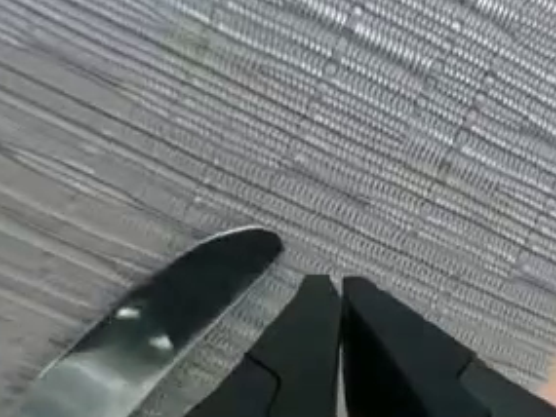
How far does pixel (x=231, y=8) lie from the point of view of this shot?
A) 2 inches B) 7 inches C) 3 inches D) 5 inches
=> D)
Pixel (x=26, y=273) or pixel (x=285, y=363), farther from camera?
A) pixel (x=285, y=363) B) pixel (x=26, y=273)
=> B)
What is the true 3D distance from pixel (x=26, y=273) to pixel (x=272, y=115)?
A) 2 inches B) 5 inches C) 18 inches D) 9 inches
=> A)
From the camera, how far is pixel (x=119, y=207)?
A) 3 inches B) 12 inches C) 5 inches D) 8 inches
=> C)
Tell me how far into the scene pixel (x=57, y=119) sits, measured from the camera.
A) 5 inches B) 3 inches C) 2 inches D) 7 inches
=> A)
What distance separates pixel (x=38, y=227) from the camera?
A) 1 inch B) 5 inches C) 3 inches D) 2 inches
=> B)
